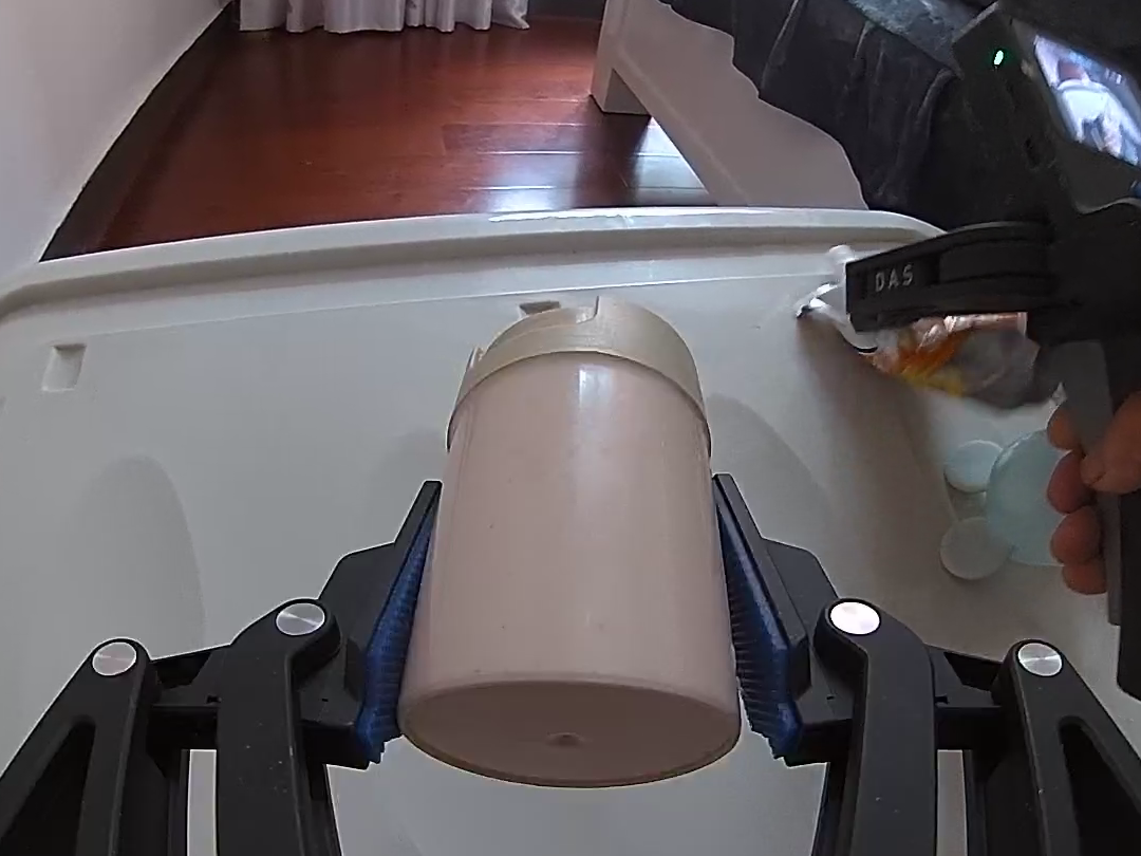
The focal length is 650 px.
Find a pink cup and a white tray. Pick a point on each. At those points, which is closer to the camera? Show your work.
Pink cup: pixel (576, 561), depth ≈ 7.8 cm
White tray: pixel (153, 394), depth ≈ 22.3 cm
Depths: 7.8 < 22.3
Closer to the camera: pink cup
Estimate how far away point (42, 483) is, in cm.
18.1
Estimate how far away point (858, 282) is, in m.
0.211
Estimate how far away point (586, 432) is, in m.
0.092
